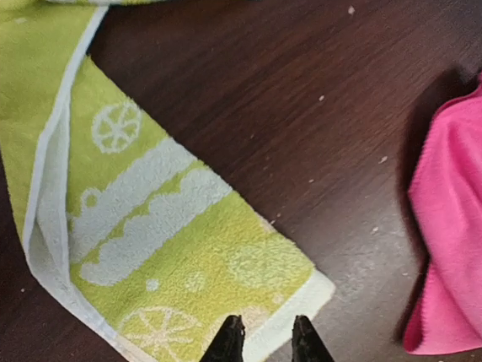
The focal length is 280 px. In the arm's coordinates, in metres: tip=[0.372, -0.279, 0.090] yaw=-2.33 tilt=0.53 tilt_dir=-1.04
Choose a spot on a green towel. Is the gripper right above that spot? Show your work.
Green towel: pixel (136, 235)
Where the gripper would land: (250, 285)
Offset right in the image ≈ -0.063 m
Offset up in the image ≈ 0.027 m
Image right, in the arm's axes = (cos(yaw), sin(yaw)) = (cos(-2.33), sin(-2.33)) = (-0.688, -0.725)
Image up, in the arm's axes = (-sin(yaw), cos(yaw)) = (0.725, -0.688)
Move = offset right × image right + offset up × image up = -0.063 × (-0.688, -0.725) + 0.027 × (0.725, -0.688) = (0.063, 0.027) m
Goal = tip + move = (0.372, -0.279) + (0.063, 0.027) = (0.435, -0.252) m
Length of the move = √(0.063² + 0.027²) = 0.069 m
Lined up (within 0.02 m)? 0.069 ≥ 0.02, so no
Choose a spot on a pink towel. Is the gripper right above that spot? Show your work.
Pink towel: pixel (468, 191)
Where the gripper would land: (250, 285)
Offset right in the image ≈ 0.153 m
Offset up in the image ≈ 0.053 m
Image right, in the arm's axes = (cos(yaw), sin(yaw)) = (cos(-2.33), sin(-2.33)) = (-0.688, -0.725)
Image up, in the arm's axes = (-sin(yaw), cos(yaw)) = (0.725, -0.688)
Move = offset right × image right + offset up × image up = 0.153 × (-0.688, -0.725) + 0.053 × (0.725, -0.688) = (-0.067, -0.147) m
Goal = tip + move = (0.372, -0.279) + (-0.067, -0.147) = (0.305, -0.426) m
Length of the move = √((-0.067)² + (-0.147)²) = 0.162 m
Lined up (within 0.02 m)? 0.162 ≥ 0.02, so no
